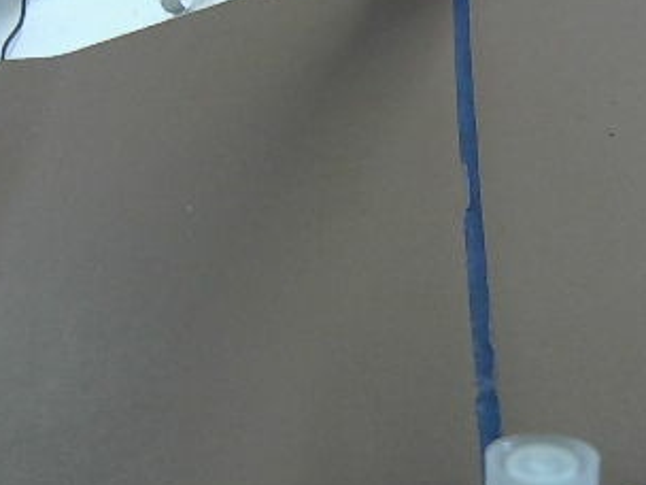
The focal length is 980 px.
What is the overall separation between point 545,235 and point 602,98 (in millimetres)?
87

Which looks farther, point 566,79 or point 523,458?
point 566,79

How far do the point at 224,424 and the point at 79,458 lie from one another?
0.261 feet

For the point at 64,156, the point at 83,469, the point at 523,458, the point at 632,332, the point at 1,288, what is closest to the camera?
the point at 523,458

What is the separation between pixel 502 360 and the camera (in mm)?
425

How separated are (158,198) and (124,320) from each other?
8.4 centimetres

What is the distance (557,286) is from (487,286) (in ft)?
0.111

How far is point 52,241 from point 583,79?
33.0 cm

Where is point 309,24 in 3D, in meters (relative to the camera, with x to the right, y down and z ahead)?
(-0.009, -0.140, 0.634)

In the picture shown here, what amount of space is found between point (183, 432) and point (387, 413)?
0.106 meters

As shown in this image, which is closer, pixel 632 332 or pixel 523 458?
pixel 523 458

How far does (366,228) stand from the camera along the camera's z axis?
1.668 feet

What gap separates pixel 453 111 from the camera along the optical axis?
53.1 cm

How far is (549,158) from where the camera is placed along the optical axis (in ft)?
1.578

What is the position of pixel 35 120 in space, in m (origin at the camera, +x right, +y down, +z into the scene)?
(-0.196, -0.085, 0.707)

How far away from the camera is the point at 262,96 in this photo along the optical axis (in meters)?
0.613

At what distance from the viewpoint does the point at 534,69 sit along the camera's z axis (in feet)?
1.711

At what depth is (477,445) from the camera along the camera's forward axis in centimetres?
40.7

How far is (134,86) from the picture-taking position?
67.9 centimetres

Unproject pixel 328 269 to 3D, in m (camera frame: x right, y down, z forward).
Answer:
(0.003, 0.013, 0.503)

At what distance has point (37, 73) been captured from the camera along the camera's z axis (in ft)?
2.434

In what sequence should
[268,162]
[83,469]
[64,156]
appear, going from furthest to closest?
[64,156]
[268,162]
[83,469]

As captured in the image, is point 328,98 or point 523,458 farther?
point 328,98
